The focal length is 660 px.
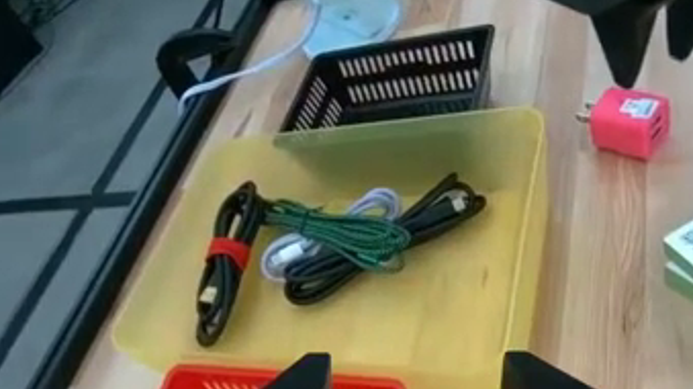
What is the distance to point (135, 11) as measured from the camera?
319.8cm

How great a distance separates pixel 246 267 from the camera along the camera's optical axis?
0.50 metres

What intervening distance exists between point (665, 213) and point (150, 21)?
9.748ft

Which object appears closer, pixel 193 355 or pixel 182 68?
pixel 193 355

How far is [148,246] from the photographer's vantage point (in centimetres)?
56.9

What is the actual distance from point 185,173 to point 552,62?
336 mm

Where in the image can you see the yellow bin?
(491, 326)

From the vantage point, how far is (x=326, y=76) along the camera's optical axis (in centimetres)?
57.2

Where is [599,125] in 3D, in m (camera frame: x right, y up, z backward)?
(0.165, 0.044, -0.432)

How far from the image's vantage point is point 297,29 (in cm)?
72.5

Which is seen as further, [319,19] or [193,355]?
[319,19]

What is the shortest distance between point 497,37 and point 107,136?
2.16 m

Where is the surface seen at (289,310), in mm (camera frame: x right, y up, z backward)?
(-39, -80, -454)

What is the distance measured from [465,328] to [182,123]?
0.39m

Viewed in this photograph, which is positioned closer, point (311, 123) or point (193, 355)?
point (193, 355)

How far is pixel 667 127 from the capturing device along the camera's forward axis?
43.3 centimetres

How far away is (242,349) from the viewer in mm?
446

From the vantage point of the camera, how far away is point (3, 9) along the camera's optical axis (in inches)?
125.34
